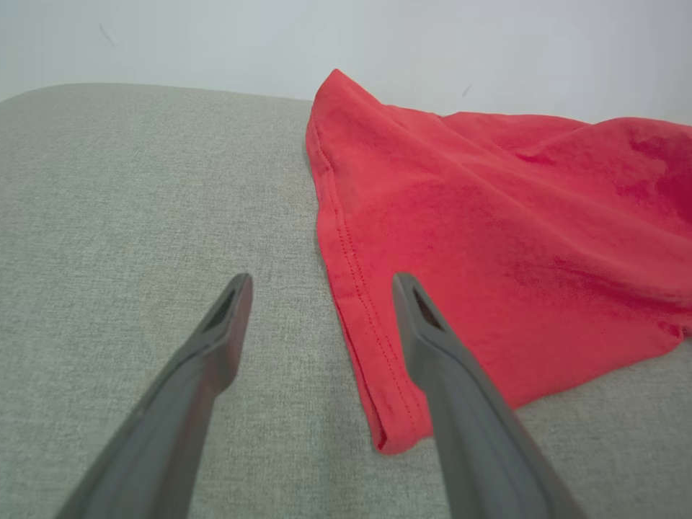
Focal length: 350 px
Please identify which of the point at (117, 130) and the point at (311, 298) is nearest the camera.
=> point at (311, 298)
